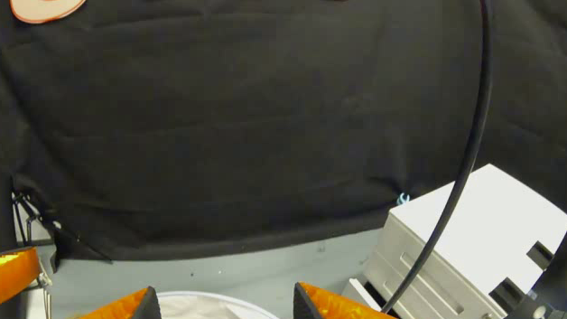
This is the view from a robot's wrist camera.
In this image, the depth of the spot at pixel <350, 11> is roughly 81.7 cm.
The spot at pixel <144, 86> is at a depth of 69.6 cm.
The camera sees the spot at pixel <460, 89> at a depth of 118.6 cm.
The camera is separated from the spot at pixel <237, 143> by 89.0 cm.
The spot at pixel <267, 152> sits 94.5 cm from the camera.
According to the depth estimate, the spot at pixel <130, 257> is 94.7 cm from the camera.
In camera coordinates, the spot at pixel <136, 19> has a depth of 60.1 cm.
